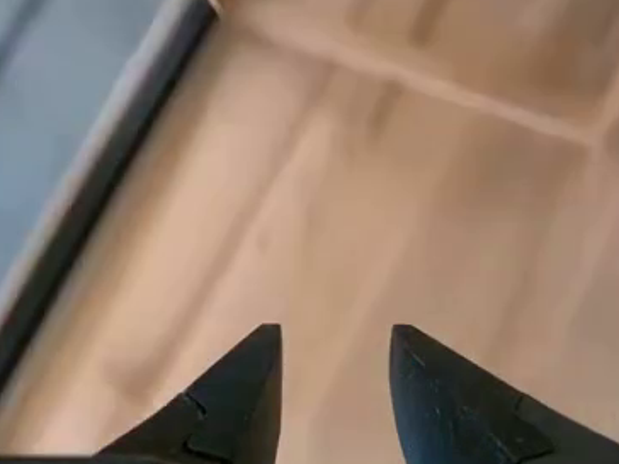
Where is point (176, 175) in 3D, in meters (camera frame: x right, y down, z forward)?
(-0.088, -0.037, 0.360)

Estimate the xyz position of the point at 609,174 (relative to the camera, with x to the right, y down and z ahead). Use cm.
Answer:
(15.7, -3.0, 29.3)

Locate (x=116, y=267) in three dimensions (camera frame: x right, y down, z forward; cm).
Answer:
(-12.5, 2.3, 35.2)

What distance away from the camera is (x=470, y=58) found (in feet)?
1.080

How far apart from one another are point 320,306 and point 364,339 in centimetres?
3.1

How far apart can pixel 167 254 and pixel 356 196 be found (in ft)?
0.406

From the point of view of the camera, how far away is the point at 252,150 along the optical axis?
1.151 ft

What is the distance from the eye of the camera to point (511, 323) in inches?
11.19

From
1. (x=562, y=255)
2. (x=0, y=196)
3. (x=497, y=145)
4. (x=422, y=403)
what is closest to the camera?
(x=422, y=403)

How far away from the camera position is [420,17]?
0.347m

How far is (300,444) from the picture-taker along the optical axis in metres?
0.293

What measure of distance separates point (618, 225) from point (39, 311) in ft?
1.126

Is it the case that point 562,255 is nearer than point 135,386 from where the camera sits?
Yes

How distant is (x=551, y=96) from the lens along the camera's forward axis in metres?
0.309

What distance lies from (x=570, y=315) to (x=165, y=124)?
10.72 inches

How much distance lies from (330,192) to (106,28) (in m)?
1.495

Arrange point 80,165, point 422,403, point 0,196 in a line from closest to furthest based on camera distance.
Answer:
point 422,403
point 80,165
point 0,196

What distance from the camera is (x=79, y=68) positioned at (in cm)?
156.2

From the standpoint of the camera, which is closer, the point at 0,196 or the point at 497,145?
the point at 497,145

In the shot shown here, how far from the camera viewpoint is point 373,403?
29.0 centimetres

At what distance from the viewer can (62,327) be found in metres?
0.351

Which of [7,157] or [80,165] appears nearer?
[80,165]

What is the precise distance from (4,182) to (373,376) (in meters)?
1.528
